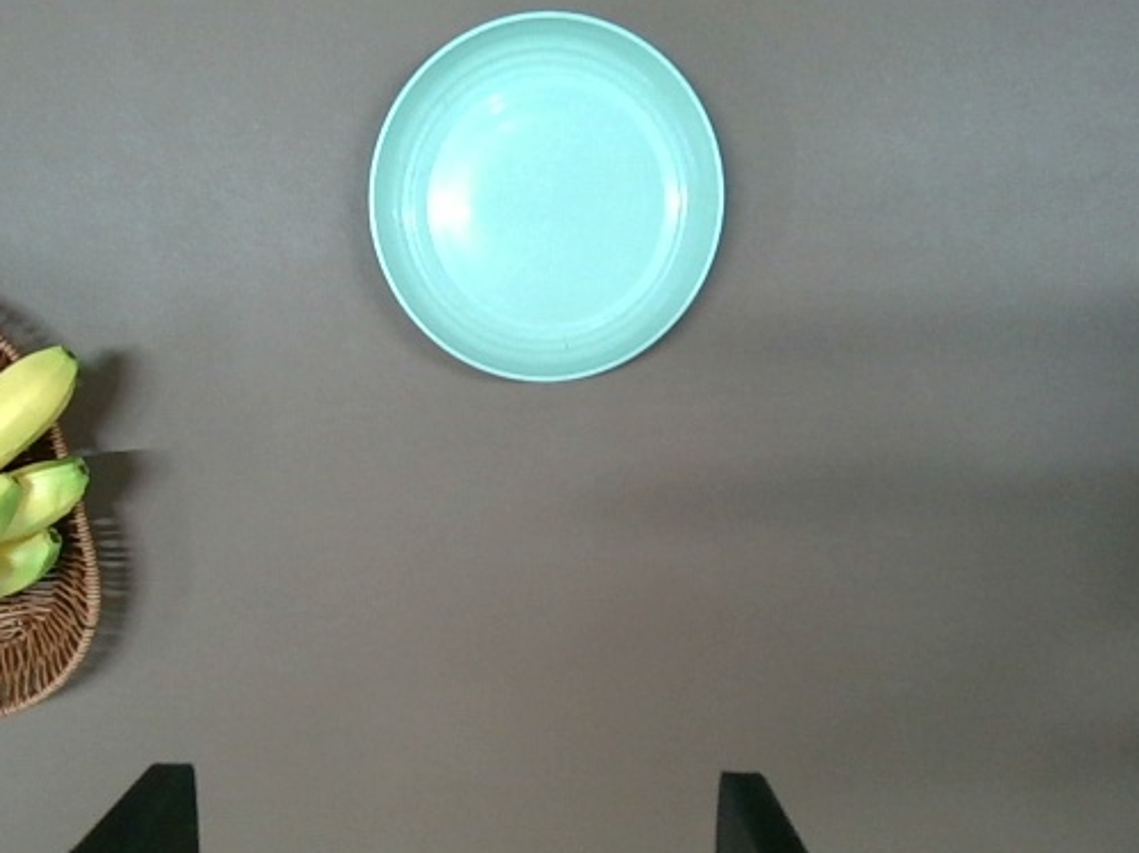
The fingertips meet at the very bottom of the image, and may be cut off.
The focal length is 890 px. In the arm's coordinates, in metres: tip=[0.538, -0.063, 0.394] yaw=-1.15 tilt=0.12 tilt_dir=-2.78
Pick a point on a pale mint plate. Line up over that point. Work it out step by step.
Pale mint plate: at (548, 195)
Spot straight below the gripper: (502, 455)
Error right in the picture ≈ 0.030 m
Error up in the picture ≈ 0.155 m
Picture right, in the arm's axes = (cos(yaw), sin(yaw)) = (cos(-1.15), sin(-1.15)) = (0.408, -0.913)
Picture up, in the arm's axes = (-sin(yaw), cos(yaw)) = (0.913, 0.408)
Move = error right × picture right + error up × picture up = 0.030 × (0.408, -0.913) + 0.155 × (0.913, 0.408) = (0.154, 0.036) m
Goal = tip + move = (0.538, -0.063) + (0.154, 0.036) = (0.692, -0.027) m
Length of the move = √(0.154² + 0.036²) = 0.158 m
Lined up to begin with (within 0.02 m)? 0.158 ≥ 0.02, so no
